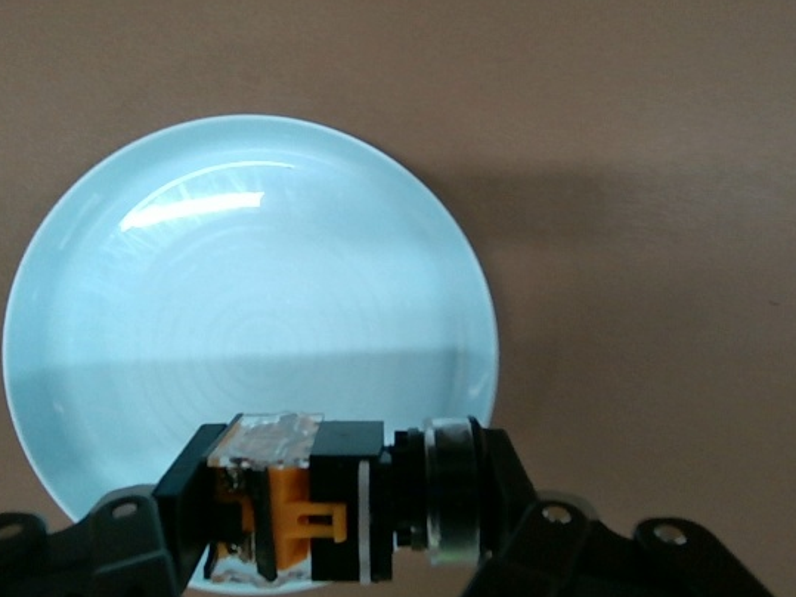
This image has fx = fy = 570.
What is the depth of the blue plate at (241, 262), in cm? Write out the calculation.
True size ~ 17.6 cm
Edges: (4, 351), (465, 242)
Apparent size = sqrt((465 - 4)**2 + (351 - 242)**2) = 474 px
Depth = focal length * true size / apparent size = 570 * 17.6 / 474 = 21.2 cm
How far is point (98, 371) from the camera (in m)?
0.225
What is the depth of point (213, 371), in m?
0.229
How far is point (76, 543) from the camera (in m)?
0.108
